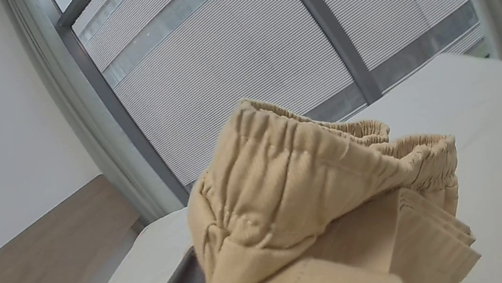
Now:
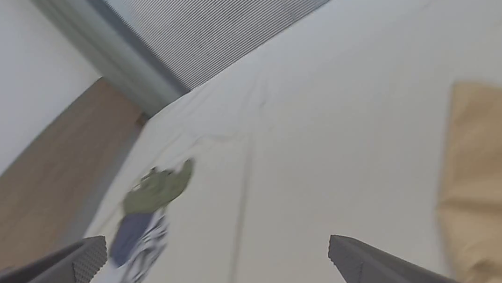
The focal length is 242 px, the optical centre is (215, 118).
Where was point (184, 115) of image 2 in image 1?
[184, 237]
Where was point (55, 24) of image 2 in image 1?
[61, 110]
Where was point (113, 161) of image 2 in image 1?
[101, 272]
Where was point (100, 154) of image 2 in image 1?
[87, 263]
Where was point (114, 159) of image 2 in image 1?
[102, 270]
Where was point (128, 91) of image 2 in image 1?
[126, 193]
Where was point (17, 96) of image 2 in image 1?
[6, 183]
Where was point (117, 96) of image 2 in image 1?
[115, 197]
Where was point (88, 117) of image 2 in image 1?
[80, 219]
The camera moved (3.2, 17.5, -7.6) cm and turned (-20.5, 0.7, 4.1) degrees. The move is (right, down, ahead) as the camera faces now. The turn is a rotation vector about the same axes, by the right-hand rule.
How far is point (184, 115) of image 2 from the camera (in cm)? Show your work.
In image 1: (184, 237)
Lens distortion: too large to triangulate
Estimated depth ~ 126.5 cm
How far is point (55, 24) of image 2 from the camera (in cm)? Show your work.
In image 1: (61, 110)
Lens distortion: too large to triangulate
Estimated depth ~ 151.4 cm
